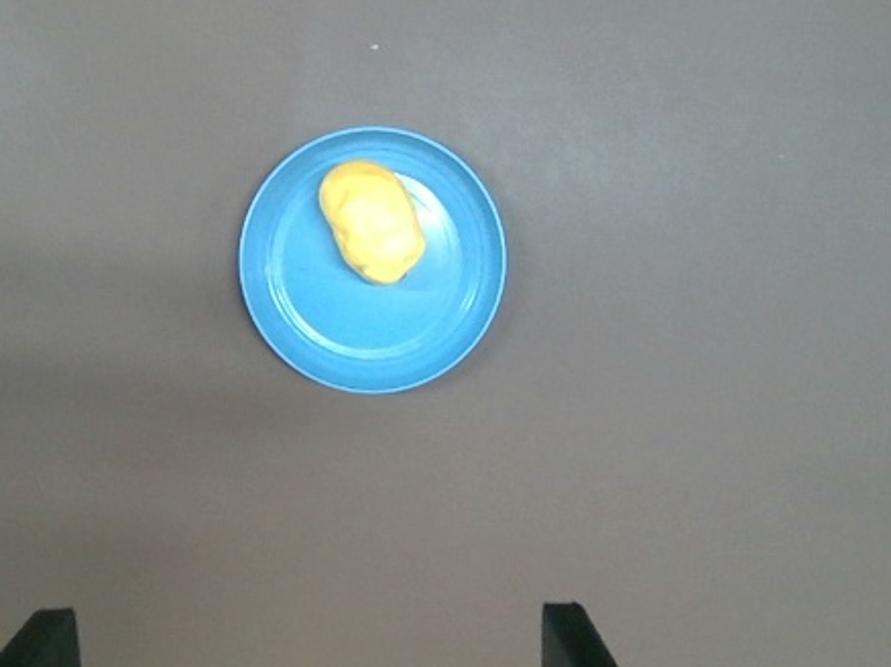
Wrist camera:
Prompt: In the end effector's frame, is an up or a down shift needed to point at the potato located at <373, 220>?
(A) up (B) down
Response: (A) up

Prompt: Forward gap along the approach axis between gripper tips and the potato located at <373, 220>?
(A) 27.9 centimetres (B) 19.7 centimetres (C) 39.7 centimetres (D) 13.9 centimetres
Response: (C) 39.7 centimetres

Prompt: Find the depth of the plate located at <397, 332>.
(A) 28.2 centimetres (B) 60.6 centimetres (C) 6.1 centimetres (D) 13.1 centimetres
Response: (B) 60.6 centimetres

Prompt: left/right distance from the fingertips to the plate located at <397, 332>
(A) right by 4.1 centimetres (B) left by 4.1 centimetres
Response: (A) right by 4.1 centimetres

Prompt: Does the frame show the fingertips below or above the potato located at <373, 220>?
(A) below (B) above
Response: (A) below

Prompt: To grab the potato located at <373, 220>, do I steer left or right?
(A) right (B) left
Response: (A) right

